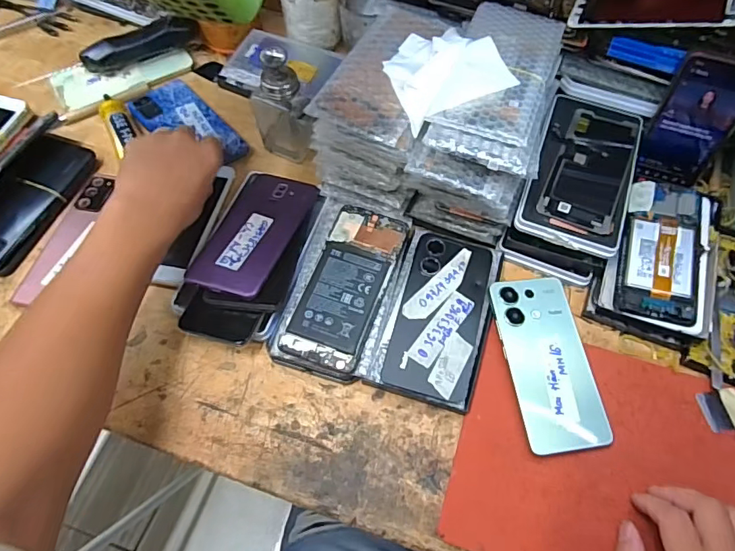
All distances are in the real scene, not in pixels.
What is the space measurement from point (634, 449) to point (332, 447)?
255mm

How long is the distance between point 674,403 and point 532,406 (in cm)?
13.2

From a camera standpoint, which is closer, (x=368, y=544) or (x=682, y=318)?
(x=682, y=318)

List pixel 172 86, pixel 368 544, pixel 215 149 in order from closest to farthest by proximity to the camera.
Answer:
pixel 215 149 < pixel 368 544 < pixel 172 86

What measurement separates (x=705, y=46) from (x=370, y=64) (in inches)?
12.63

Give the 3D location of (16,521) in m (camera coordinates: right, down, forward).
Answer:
(-0.199, 0.140, 0.293)

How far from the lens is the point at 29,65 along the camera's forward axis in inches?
25.74

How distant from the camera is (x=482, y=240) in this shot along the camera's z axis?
0.498 meters

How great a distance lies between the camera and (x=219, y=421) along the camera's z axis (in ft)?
1.413

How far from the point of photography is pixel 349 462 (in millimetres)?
411

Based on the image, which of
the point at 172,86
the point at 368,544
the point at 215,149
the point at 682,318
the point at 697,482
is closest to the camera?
the point at 697,482

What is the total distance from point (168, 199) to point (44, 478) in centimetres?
22.3

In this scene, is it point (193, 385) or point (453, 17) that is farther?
point (453, 17)

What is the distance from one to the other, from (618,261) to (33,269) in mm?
578

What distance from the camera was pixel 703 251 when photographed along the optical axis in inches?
18.08

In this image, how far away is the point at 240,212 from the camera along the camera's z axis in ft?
1.675

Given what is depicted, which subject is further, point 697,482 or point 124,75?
point 124,75

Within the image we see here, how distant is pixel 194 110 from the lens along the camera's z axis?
599 mm

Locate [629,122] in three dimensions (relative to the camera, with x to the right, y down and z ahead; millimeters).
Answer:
(278, -162, 502)

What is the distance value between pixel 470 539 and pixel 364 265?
247 mm

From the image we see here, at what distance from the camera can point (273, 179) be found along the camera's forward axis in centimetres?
53.8

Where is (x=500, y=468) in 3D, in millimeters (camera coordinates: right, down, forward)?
(110, 160, 398)

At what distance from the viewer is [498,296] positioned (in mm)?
457
